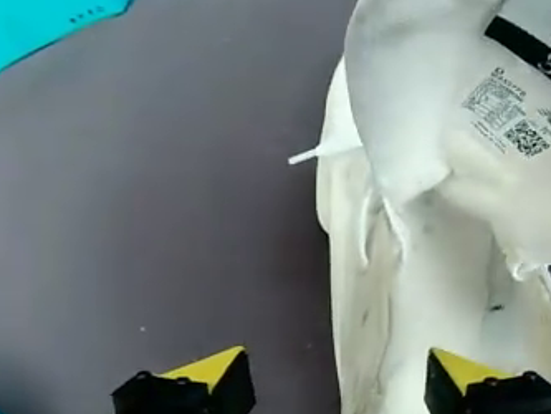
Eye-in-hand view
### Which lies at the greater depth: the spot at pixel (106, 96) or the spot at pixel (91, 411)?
Of the spot at pixel (106, 96) and the spot at pixel (91, 411), the camera is farther from the spot at pixel (106, 96).

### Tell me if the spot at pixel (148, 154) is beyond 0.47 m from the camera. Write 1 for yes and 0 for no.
0

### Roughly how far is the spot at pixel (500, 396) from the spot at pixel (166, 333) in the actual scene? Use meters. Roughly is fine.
Measured point to point, the spot at pixel (500, 396) and the spot at pixel (166, 333) are 0.19 m apart.

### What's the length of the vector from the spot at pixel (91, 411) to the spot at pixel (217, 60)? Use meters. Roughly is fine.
The spot at pixel (91, 411) and the spot at pixel (217, 60) sit about 0.28 m from each other.

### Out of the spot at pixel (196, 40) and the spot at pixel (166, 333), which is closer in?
Of the spot at pixel (196, 40) and the spot at pixel (166, 333), the camera is closer to the spot at pixel (166, 333).

